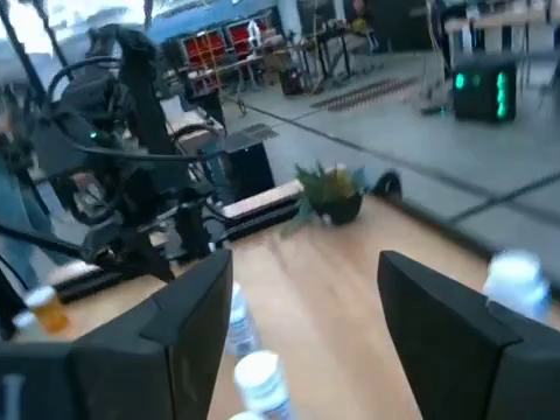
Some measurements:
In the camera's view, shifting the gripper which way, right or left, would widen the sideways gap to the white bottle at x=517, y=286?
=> left
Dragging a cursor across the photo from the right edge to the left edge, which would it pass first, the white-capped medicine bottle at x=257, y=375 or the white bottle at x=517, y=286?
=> the white bottle
